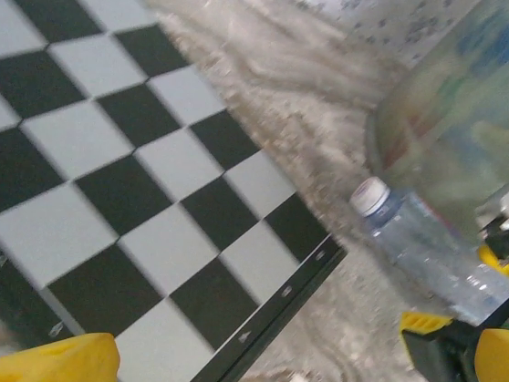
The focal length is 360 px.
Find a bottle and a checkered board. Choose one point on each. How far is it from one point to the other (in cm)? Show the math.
Bottle: pixel (404, 230), depth ≈ 30.9 cm
Checkered board: pixel (149, 228), depth ≈ 19.8 cm
Difference in the image plane ≈ 17.7 cm
Depth difference = 30.9 - 19.8 = 11.1 cm
Straight-line distance = sqrt(difference in the image plane^2 + depth difference^2) = sqrt(17.7^2 + 11.1^2) = 20.9 cm
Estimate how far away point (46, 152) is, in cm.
18.6
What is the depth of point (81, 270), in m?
0.17
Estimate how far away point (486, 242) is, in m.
0.21
